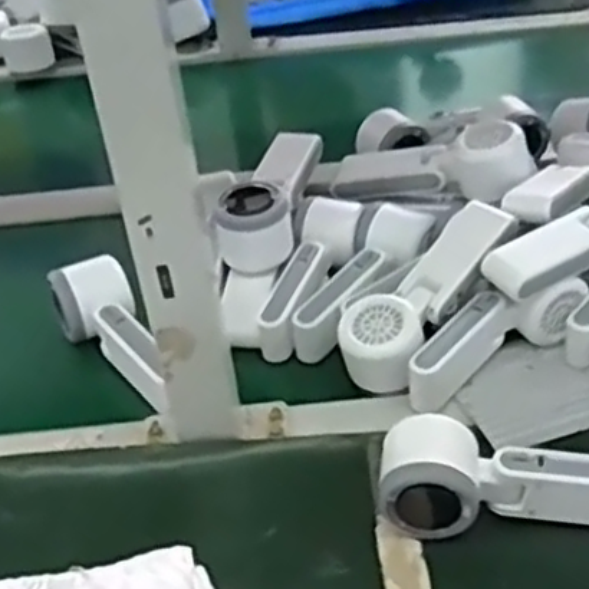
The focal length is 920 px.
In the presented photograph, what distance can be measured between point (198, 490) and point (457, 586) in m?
0.168

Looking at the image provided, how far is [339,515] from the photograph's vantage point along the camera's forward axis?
55.6 cm

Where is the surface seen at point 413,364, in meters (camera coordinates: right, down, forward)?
(0.079, 0.047, 0.610)

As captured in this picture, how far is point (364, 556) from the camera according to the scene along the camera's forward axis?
1.749ft

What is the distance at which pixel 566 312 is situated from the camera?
653 millimetres

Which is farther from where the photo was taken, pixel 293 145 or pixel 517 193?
pixel 293 145

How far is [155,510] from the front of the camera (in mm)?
561

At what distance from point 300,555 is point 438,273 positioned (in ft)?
0.754

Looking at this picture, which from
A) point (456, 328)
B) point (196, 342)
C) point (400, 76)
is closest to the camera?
point (196, 342)

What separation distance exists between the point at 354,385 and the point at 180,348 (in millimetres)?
158

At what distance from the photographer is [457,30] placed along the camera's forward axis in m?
1.168

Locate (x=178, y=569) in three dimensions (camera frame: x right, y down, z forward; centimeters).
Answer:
(-6.2, 14.7, 48.8)

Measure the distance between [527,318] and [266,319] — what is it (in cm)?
18.9

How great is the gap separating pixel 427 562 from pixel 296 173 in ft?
1.181

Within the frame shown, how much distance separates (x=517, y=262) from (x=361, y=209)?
160mm

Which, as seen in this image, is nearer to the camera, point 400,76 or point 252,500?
point 252,500

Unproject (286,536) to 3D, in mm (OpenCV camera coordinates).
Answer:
(-5, 146, 548)

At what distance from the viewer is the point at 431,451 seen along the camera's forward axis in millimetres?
535

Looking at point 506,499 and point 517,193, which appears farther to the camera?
point 517,193

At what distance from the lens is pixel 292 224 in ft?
2.465

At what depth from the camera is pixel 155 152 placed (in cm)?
48.8

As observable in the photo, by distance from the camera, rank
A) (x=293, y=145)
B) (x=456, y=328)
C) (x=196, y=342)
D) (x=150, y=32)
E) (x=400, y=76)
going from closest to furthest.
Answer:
(x=150, y=32) → (x=196, y=342) → (x=456, y=328) → (x=293, y=145) → (x=400, y=76)

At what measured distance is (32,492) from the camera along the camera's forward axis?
578 millimetres
